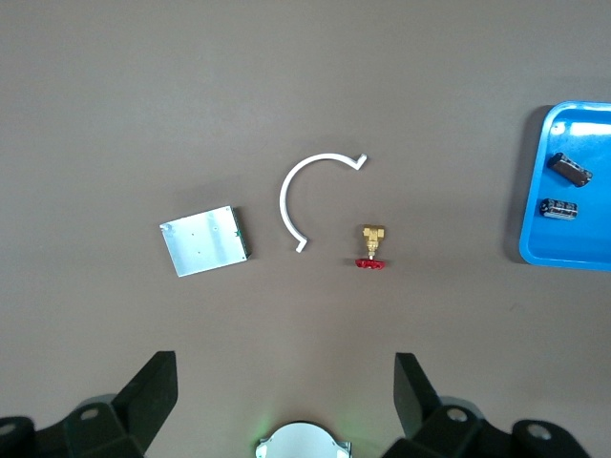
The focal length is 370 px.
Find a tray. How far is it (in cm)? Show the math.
Location: (576, 131)
Opposite edges: (565, 102), (565, 266)
Size in the image = 266 - 102 = 164 px
Real size ~ 26.4 cm
Depth = focal length * real size / size in the image = 370 * 26.4 / 164 = 59.6 cm
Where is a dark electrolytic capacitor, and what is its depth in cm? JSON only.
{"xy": [552, 209], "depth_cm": 59.6}
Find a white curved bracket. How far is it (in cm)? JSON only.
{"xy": [334, 156], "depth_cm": 61.1}
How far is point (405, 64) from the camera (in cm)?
59.3
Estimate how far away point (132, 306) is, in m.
0.712
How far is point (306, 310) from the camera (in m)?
0.693
